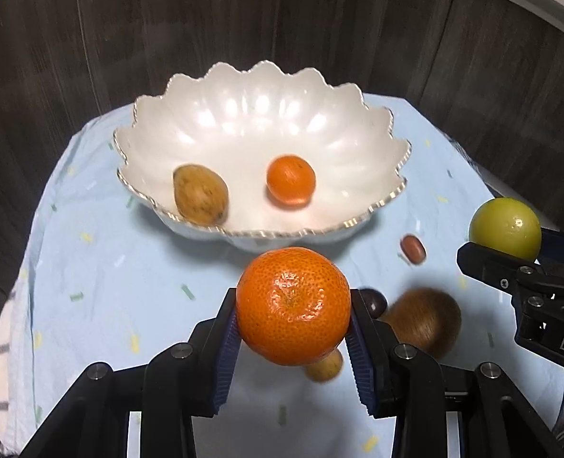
Report the depth value at the surface at (523, 200). Tell me briefly.

Around 408 mm.

Find the distance between the surface at (100, 239) and the camera. Tell me briefly.

Depth: 237 mm.

Compute the norm of the vector from the surface at (138, 27) to the surface at (523, 200). Tell me briefly.

758 mm

What's the range from the camera to the surface at (382, 86)? Answer in a sentence.

Its depth is about 504 mm.

What is the distance between the camera and the surface at (137, 215)? Tell me briefly.

About 259 mm from the camera.

What's the z-distance of the surface at (54, 201) from the camera? Answer in a sentence.

I'd say 251 mm.

What depth would a depth sensor at the camera report for the surface at (138, 27)? Tell me briefly.

Maybe 370 mm.

